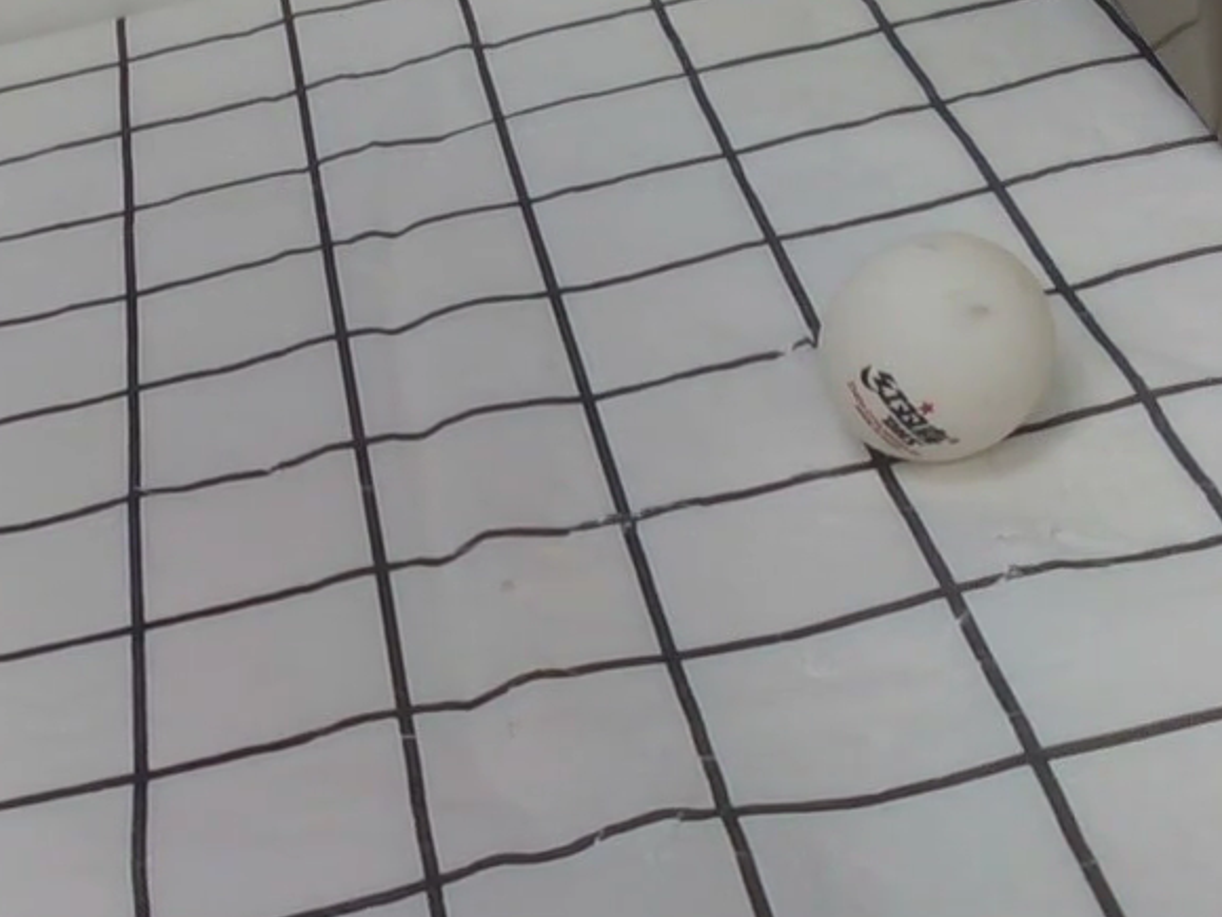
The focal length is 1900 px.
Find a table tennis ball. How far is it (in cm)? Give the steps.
Location: (938, 336)
Opposite edges: (839, 397), (1042, 295)
Size in pixels = √((1042 − 839)² + (397 − 295)²) = 227 px
Physical size ≈ 3.7 cm
Depth = focal length × physical size / size in pixels = 1900 × 3.7 / 227 = 31.0 cm
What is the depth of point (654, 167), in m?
0.434
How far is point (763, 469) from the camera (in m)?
0.350
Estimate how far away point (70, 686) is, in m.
0.342
